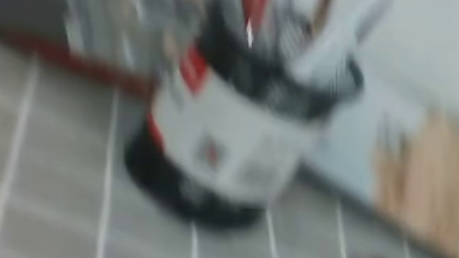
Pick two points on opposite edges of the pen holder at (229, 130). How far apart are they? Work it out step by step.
True size ≈ 7.9 cm
Edges: (166, 77), (299, 159)
Size in the image = √((299 − 166)² + (159 − 77)²) = 156 px
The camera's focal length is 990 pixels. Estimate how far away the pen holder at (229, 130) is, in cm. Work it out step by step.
Distance = focal length × true size ÷ size in the image = 990 × 7.9 ÷ 156 = 50.1 cm
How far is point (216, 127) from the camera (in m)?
0.48
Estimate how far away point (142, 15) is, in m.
0.63
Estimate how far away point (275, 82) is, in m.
0.47
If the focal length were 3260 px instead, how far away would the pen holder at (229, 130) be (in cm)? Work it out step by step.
Distance = focal length × true size ÷ size in the image = 3260 × 7.9 ÷ 156 = 165.1 cm
